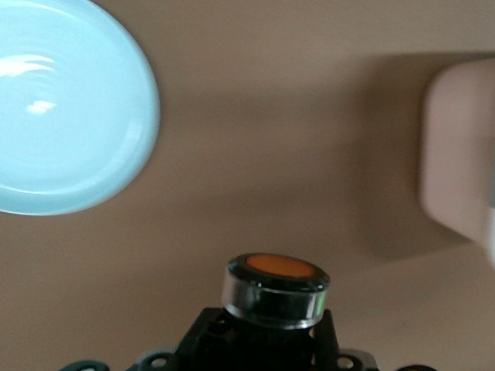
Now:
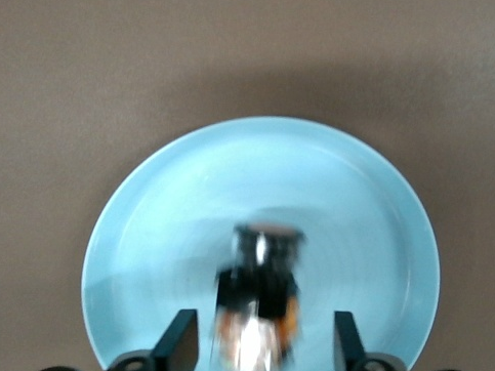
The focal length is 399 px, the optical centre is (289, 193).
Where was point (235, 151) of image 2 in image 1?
[6, 0]
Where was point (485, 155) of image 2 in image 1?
[192, 36]
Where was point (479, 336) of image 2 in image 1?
[197, 159]
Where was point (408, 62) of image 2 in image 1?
out of view
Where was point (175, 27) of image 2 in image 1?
out of view
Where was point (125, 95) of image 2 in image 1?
out of view
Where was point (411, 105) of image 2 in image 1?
out of view
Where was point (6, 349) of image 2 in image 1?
out of view
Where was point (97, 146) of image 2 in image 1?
out of view
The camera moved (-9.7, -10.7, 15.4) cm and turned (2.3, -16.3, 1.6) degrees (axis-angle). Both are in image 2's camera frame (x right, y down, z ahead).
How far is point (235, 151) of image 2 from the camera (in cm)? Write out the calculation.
Same point in image 1: (6, 0)
Lens distortion: small
Without the rotation = (6, 0) rotated by (-2.3, 16.3, -1.6) degrees = (150, 49)
Disparity in y = 49 - 151 = -102 px
Pixels from centre = 49 - 193 = -144 px
Depth = (focal length * move down - pixels from centre * move ahead) / disparity = (399 * (-10.7) - (-144) * 15.4) / (-102) = (-4269.3 - (-2217.6)) / (-102) = -2051.7 / (-102) = 20.1 cm
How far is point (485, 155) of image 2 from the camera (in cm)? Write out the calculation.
Same point in image 1: (192, 36)
Lens distortion: small
Without the rotation = (192, 36) rotated by (-2.3, 16.3, -1.6) degrees = (304, 60)
Disparity in x = 304 - 485 = -181 px
Pixels from centre = 304 - 289 = 15 px
Depth = (focal length * move right - pixels from centre * move ahead) / disparity = (399 * (-9.7) - 15 * 15.4) / (-181) = (-3870.3 - 231) / (-181) = -4101.3 / (-181) = 22.7 cm
